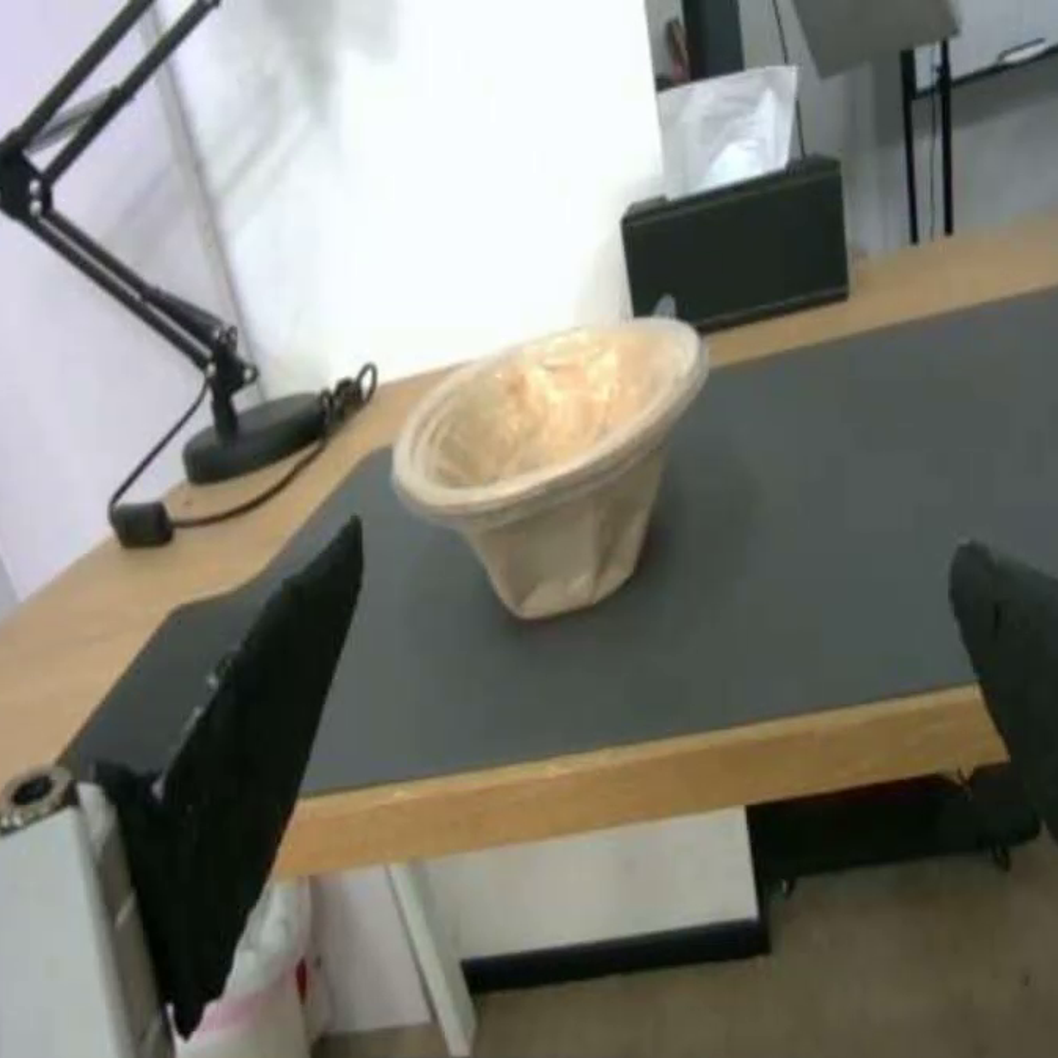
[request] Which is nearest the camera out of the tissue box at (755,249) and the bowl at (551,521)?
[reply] the bowl
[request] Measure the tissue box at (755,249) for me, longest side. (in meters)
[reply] roughly 0.189 meters
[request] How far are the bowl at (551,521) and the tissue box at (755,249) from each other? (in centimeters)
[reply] roughly 44.6 centimeters
